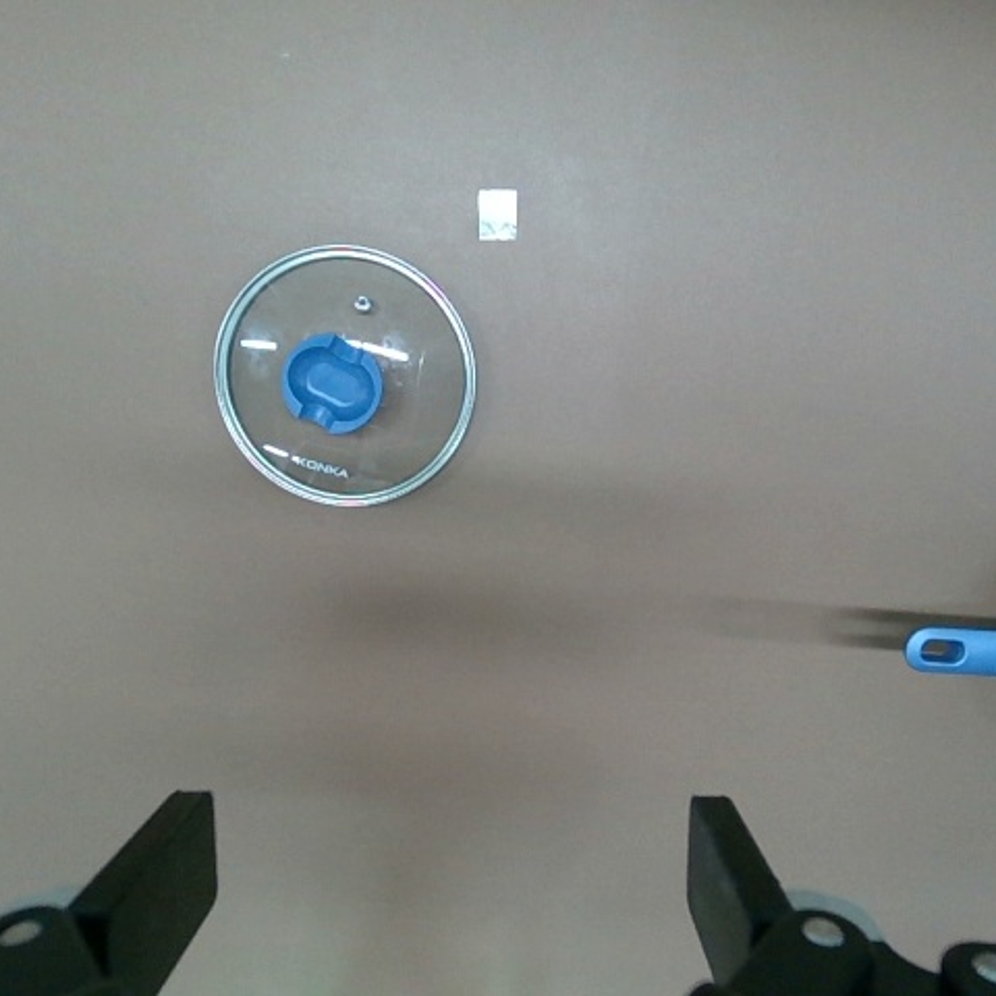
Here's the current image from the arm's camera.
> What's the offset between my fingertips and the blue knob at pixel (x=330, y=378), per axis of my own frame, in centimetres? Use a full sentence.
In gripper coordinates, the offset from the fingertips to the blue knob at pixel (x=330, y=378) is 10.1 cm to the left, 11.3 cm up and 35.4 cm forward.
